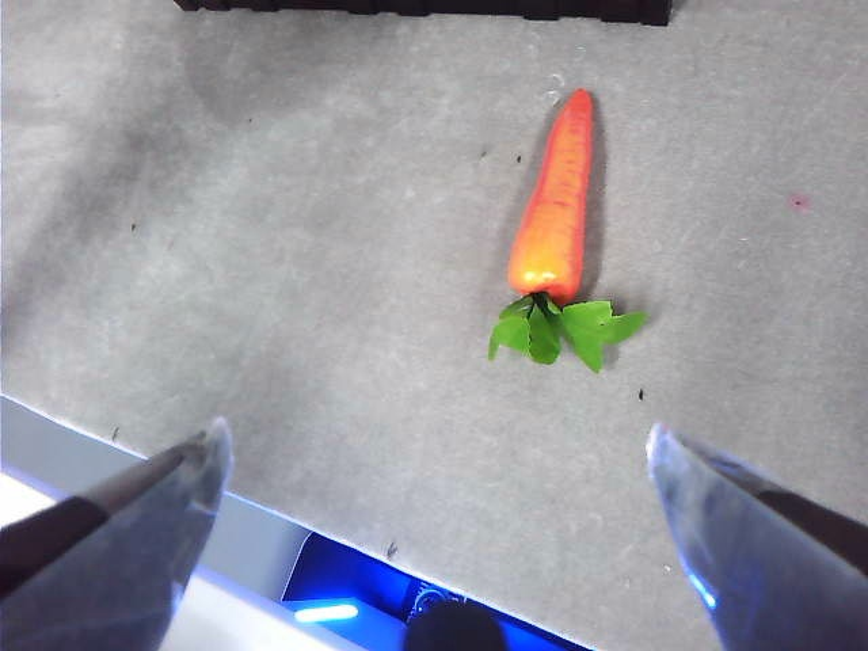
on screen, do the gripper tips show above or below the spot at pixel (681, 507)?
The gripper tips appear above the spot at pixel (681, 507) in the photo.
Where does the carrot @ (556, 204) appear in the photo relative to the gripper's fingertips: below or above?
In the photo, the carrot @ (556, 204) is above the gripper's fingertips.
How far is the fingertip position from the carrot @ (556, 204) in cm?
The gap is 23.5 cm.
